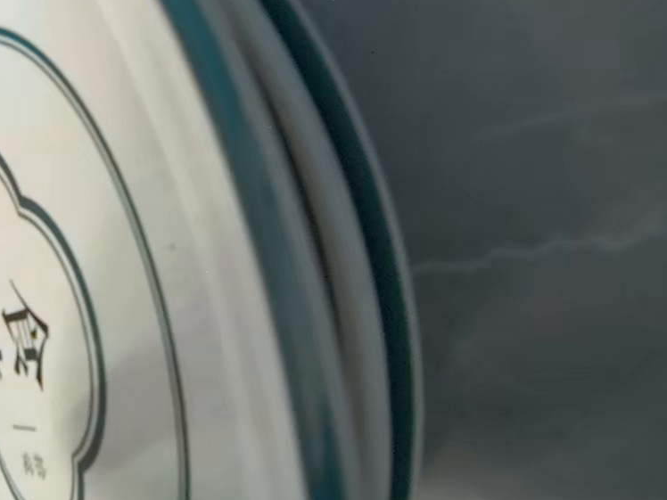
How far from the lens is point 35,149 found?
0.315 feet

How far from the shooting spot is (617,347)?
0.304ft

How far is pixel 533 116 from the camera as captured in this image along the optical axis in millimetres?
89

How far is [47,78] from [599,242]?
81 millimetres

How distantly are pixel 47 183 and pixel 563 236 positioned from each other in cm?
7.8

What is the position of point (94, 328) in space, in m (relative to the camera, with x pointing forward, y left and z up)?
(0.098, 0.041, -0.013)

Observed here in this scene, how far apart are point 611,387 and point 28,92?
0.095 meters

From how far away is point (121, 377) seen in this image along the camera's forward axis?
96 millimetres

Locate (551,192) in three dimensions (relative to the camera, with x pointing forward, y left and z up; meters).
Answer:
(0.091, -0.026, 0.007)

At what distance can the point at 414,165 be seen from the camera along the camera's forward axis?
0.097m

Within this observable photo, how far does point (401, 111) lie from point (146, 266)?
0.044 metres

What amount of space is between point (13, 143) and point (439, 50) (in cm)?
7.3

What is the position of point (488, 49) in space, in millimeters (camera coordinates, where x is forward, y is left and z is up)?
(89, -19, 25)

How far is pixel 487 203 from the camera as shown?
0.094 meters

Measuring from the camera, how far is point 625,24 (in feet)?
0.272

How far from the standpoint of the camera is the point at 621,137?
8.6 centimetres

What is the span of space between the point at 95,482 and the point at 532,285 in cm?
7.9

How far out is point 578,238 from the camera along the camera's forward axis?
0.091 m
